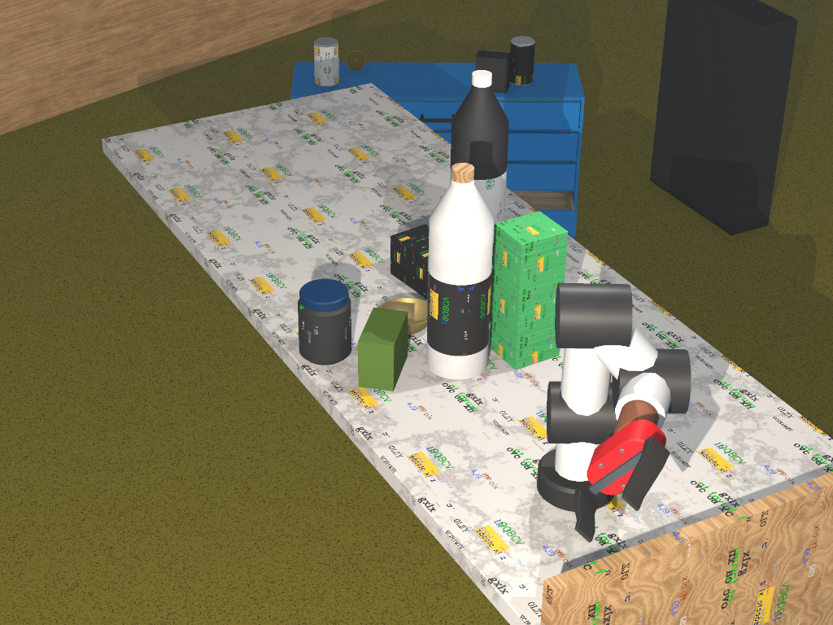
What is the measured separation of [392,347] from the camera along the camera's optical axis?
2154 mm

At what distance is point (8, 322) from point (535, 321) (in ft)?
7.429

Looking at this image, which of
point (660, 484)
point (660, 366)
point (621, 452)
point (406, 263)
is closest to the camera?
point (621, 452)

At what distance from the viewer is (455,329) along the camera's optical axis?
2175 mm

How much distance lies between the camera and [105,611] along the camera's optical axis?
3.184 metres

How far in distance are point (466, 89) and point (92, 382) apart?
1281mm

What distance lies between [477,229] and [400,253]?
341 mm

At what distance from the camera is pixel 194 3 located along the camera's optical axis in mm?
5458

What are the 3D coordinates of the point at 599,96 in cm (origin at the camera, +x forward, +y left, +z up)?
(539.9, -63.0, 74.2)

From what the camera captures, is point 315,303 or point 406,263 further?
point 406,263

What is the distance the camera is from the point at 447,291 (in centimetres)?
214.7

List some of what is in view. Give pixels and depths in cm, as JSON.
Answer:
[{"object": "bottle", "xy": [460, 279], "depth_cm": 213.2}, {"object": "box", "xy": [526, 288], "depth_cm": 217.6}]

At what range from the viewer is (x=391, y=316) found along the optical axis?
87.33 inches

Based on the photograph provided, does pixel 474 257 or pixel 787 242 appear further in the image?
pixel 787 242

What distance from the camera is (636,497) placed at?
1.644 metres

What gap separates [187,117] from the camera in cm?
521.1

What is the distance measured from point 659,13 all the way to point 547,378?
162.30 inches

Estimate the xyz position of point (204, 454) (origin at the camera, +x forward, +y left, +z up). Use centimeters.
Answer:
(363.7, 49.1, -32.9)
